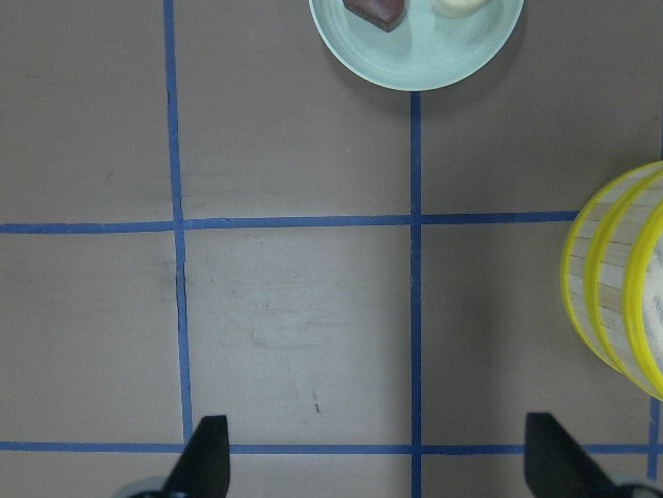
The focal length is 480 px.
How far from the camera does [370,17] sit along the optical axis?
1.468 ft

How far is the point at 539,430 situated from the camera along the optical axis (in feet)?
0.442

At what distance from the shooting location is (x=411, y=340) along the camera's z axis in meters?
0.494

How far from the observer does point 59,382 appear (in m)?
0.520

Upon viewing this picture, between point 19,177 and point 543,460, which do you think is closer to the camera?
point 543,460

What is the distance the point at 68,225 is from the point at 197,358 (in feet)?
0.627

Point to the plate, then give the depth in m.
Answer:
(417, 56), 0.464 m

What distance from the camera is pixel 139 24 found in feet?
1.583

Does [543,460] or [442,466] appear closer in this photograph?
[543,460]

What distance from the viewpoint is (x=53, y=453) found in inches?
20.77

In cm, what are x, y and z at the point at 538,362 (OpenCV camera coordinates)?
(21.0, 11.5, 48.8)

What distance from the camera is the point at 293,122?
48.2cm

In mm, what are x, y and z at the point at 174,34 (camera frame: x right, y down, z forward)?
(-156, -213, 481)

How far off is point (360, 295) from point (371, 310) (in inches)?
0.76

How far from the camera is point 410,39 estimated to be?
463 millimetres

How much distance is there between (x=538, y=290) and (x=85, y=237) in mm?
466

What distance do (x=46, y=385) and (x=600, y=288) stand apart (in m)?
0.551
